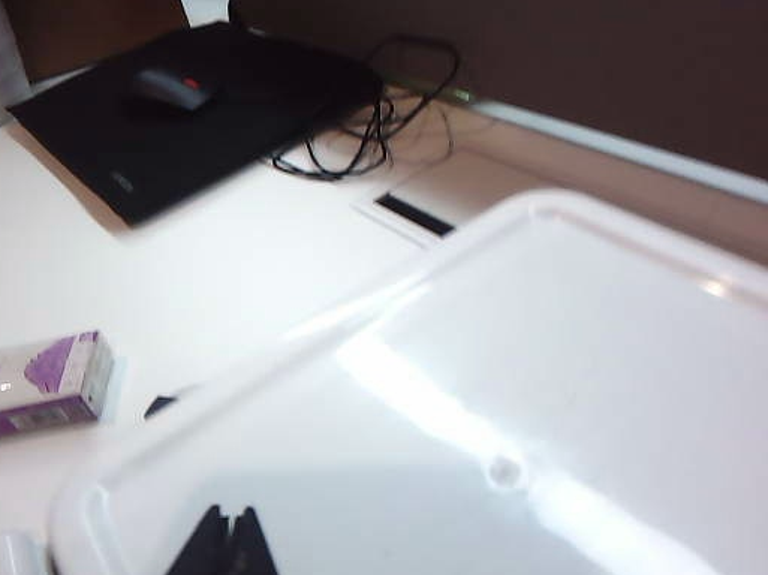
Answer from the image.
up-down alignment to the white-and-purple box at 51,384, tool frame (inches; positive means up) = -7
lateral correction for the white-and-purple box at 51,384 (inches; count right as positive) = -5
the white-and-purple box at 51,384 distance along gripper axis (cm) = 23
